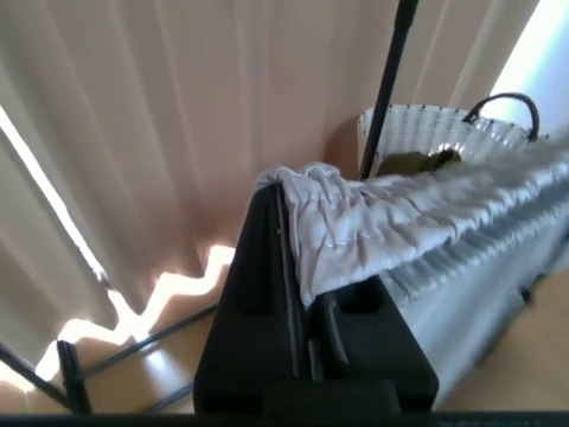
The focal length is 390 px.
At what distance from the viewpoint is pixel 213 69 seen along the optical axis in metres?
0.670

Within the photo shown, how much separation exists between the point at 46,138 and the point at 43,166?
53mm

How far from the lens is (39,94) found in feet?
1.724

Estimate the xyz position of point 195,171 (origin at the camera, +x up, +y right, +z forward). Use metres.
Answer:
(0.092, -0.194, 0.820)

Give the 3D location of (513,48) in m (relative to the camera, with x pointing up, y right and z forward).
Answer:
(0.527, 0.725, 1.261)

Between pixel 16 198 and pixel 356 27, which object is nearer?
pixel 16 198

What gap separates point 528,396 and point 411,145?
0.672 meters

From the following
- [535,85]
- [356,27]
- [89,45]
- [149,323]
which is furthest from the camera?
[535,85]

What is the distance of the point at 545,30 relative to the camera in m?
1.182

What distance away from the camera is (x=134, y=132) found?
2.168 ft

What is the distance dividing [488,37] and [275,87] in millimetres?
730

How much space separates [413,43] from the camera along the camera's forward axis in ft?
3.104

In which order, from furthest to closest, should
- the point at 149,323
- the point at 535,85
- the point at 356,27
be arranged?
the point at 535,85 → the point at 149,323 → the point at 356,27

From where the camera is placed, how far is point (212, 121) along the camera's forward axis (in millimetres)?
750

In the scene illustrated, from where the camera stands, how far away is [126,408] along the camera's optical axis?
2.928ft

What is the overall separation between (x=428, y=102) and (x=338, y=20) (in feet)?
1.726

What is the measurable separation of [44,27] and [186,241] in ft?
1.847

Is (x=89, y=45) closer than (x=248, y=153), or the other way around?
(x=89, y=45)

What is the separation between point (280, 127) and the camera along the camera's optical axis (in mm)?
876

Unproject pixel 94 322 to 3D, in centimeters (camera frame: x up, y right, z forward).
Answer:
(-27.3, -48.3, 94.8)

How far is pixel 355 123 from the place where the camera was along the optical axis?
1.028m

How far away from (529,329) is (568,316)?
13.4cm

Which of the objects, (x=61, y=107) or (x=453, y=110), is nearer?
(x=61, y=107)
